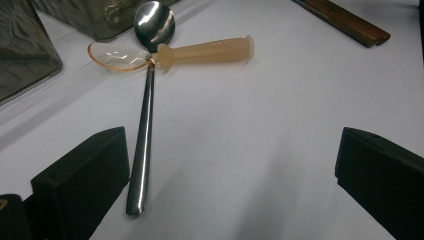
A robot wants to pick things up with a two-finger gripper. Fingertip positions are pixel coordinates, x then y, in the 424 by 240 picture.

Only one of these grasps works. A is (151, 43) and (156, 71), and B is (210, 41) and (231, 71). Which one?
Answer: B

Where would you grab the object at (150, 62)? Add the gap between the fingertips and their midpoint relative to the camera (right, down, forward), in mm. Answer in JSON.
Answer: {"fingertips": [[187, 40], [207, 79]], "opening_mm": 55, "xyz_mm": [-13, -53, 187]}

